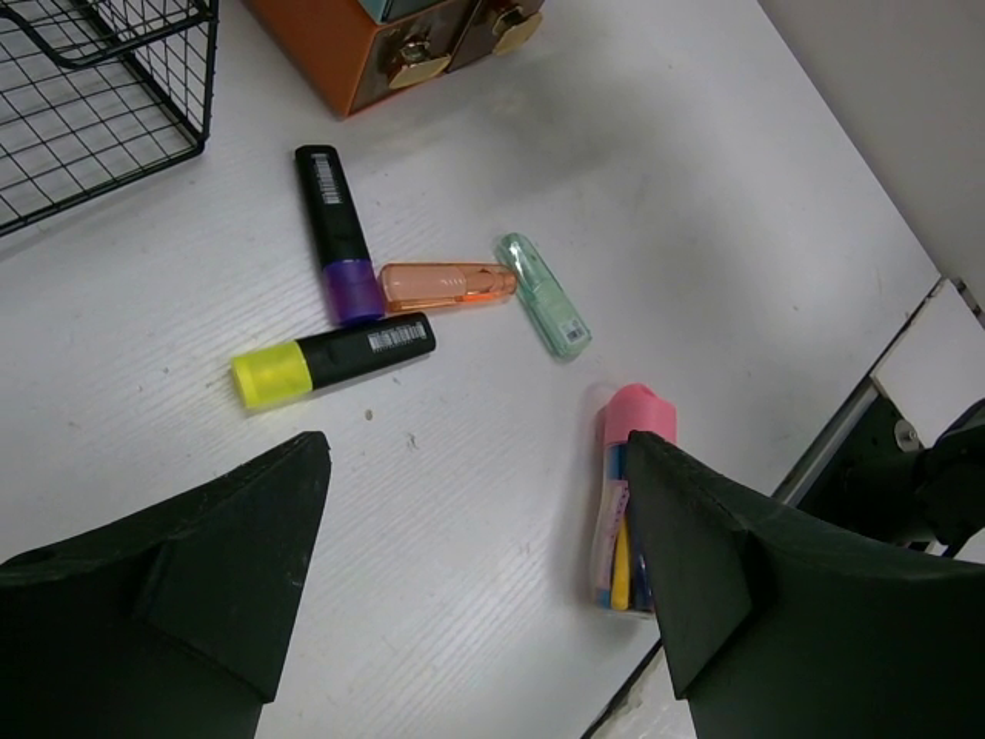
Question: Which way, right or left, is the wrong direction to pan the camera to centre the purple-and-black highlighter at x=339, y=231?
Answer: right

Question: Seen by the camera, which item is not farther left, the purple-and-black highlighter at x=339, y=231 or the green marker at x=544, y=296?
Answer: the green marker

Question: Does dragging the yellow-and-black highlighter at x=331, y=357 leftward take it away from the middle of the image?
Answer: yes

